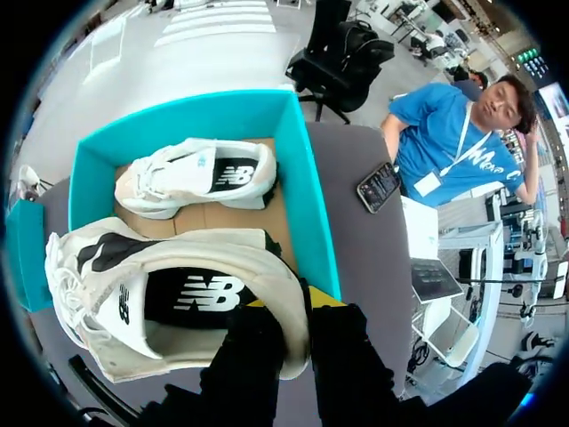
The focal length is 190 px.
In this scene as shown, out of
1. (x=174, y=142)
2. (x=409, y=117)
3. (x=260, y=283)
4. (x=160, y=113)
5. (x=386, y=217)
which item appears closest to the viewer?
(x=260, y=283)

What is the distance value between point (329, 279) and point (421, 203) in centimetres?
73.0

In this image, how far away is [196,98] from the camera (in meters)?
0.181

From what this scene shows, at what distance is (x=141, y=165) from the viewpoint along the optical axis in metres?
0.192

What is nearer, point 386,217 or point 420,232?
point 386,217

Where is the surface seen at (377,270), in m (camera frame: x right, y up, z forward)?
(0.186, -0.122, 0.400)

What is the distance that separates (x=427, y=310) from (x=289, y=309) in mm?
1348

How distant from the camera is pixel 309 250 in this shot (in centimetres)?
26.7

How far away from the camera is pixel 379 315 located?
39.2cm

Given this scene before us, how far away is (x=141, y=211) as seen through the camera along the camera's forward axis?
22.7 cm

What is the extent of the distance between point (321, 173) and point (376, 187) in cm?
14.1

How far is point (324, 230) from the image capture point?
21.7 centimetres

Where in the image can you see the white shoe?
(134, 311)

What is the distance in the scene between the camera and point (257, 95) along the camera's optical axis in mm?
213

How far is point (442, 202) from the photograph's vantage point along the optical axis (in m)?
0.658

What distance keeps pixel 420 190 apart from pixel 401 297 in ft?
1.456

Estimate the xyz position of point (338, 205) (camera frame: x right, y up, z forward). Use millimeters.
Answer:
(85, 27, 386)

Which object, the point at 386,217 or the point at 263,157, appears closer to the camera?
the point at 263,157
